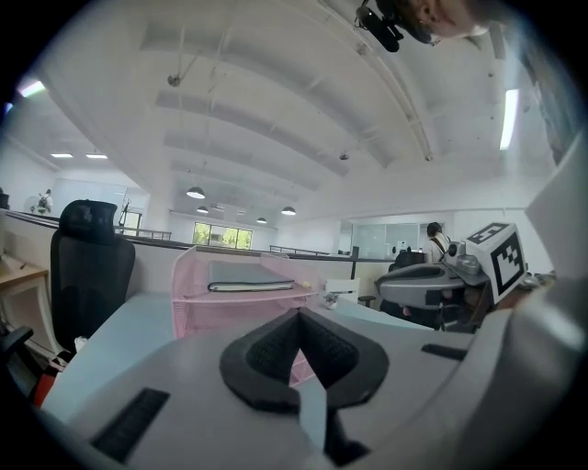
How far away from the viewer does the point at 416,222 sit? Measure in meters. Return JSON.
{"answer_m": 3.310}
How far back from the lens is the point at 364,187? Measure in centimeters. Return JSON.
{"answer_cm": 351.6}
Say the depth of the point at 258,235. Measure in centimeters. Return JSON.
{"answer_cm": 575.3}
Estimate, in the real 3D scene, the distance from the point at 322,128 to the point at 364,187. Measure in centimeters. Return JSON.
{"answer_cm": 194.5}
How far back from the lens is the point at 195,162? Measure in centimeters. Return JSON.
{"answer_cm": 326.5}
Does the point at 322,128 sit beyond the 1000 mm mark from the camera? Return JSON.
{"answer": true}
